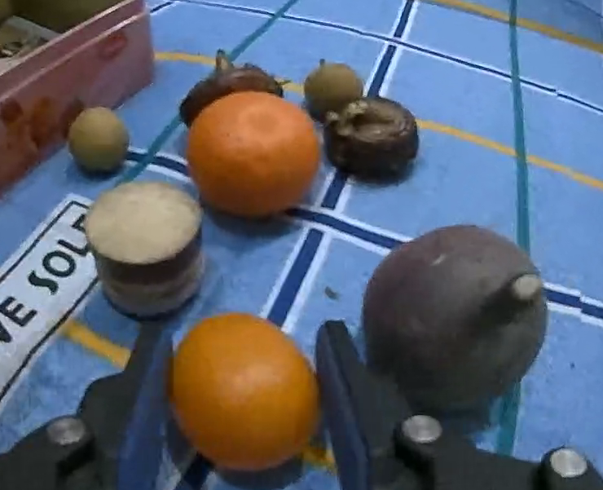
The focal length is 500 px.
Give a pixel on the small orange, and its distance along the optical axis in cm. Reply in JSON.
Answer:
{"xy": [244, 391], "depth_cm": 10.3}

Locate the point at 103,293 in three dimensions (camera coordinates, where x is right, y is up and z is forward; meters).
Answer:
(-0.064, -0.017, 0.153)

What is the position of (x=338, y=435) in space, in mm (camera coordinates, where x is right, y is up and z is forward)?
(8, -36, 90)

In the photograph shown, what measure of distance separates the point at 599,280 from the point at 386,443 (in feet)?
0.454

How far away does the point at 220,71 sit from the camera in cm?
19.3

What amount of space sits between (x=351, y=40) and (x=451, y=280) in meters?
0.210

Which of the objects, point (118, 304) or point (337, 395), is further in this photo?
point (118, 304)

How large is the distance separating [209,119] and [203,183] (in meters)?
0.022

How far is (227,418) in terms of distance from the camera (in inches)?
4.01

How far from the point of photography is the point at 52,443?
0.226 feet

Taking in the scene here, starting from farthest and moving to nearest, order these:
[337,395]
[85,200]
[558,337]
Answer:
[85,200] > [558,337] > [337,395]

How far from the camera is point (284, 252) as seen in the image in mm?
170

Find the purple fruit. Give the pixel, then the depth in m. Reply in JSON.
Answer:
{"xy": [455, 326], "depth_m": 0.108}

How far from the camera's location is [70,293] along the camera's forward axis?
15.2cm

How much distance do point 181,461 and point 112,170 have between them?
0.122 m

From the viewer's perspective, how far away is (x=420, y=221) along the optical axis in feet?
0.605

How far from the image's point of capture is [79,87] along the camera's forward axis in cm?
19.6

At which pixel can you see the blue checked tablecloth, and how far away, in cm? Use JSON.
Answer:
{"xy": [540, 110], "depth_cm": 24.7}

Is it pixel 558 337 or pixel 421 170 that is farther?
pixel 421 170

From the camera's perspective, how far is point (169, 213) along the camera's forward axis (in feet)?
0.460
